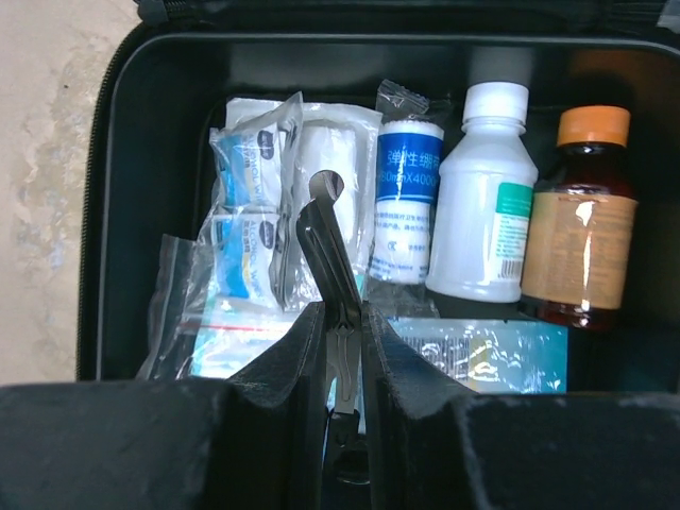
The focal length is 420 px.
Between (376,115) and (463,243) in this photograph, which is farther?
(376,115)

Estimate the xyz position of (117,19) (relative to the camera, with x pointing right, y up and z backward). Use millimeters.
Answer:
(-153, 160, -272)

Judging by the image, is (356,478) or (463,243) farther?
(356,478)

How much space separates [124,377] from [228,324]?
0.058 metres

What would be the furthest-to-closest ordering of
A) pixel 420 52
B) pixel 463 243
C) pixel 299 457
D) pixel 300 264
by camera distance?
pixel 300 264
pixel 463 243
pixel 420 52
pixel 299 457

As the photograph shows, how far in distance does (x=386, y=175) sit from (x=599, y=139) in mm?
97

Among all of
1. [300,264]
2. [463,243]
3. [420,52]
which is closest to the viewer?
[420,52]

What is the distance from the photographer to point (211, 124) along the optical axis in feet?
0.835

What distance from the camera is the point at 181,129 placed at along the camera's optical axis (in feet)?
0.777

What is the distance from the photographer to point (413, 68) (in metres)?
0.184

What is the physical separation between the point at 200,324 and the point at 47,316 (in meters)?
0.153

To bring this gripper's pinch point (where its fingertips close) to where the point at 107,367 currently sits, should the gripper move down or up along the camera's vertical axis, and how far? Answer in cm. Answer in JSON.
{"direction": "down", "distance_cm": 3.3}

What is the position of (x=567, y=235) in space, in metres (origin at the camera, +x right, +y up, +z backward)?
(0.097, 0.012, -0.183)

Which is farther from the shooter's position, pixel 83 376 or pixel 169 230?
pixel 169 230

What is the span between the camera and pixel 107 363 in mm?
201

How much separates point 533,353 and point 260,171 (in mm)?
173

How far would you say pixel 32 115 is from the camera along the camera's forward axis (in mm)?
292

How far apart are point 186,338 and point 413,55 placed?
0.613 feet

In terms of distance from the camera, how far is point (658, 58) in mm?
147

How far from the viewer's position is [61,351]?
0.304 metres

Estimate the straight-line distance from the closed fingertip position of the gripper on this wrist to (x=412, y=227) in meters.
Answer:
0.076

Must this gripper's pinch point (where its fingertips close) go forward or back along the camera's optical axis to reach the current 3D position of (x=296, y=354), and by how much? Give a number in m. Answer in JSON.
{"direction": "back", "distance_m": 0.056}

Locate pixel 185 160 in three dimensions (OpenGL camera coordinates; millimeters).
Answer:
(-96, 59, -246)

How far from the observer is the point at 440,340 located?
0.235m

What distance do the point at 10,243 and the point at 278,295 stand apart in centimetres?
23.3

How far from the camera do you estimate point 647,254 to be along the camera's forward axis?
0.574 ft

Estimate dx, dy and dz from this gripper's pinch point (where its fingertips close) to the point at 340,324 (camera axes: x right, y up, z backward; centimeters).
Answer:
(-0.2, -0.5, -0.4)
